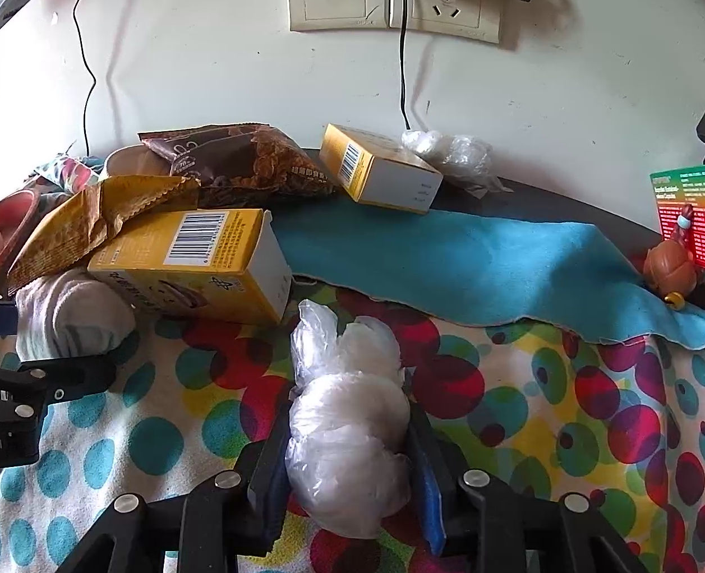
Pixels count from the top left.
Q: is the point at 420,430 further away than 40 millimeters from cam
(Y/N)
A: Y
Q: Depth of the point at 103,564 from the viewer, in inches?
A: 1.6 inches.
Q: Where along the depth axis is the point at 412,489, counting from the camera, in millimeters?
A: That's 89 millimeters.
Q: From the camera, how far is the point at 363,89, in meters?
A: I'd say 0.483 meters.
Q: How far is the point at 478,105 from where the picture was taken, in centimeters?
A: Roughly 45.3 centimeters from the viewpoint.
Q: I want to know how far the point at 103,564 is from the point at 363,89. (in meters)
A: I'd say 0.582 meters.
